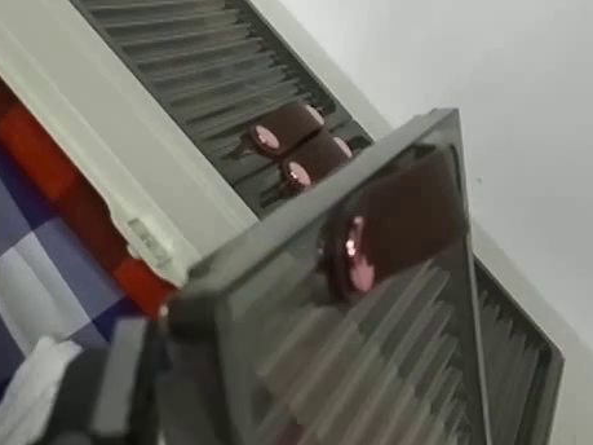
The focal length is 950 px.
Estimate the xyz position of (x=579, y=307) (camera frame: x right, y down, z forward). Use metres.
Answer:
(0.187, 0.057, 0.642)

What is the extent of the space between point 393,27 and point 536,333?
220 millimetres

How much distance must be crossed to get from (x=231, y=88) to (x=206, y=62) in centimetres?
1.9

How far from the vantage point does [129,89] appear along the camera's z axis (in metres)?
0.407

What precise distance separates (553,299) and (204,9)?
0.301 metres

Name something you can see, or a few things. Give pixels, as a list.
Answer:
- dark red handle [395,229]

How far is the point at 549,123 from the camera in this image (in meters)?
0.621

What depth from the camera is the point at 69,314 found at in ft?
1.270

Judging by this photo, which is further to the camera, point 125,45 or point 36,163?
point 125,45

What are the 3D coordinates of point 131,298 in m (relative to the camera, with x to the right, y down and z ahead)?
(-0.069, 0.031, 0.388)

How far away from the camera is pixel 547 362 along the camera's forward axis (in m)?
0.572

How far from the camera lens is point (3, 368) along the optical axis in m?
0.415

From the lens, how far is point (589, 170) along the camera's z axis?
0.618 metres

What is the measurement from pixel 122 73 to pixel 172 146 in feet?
0.136

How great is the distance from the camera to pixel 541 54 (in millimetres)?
612

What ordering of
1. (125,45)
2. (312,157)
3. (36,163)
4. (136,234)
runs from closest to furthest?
(136,234), (36,163), (125,45), (312,157)

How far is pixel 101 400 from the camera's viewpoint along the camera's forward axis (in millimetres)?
127

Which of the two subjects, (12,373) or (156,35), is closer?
(12,373)
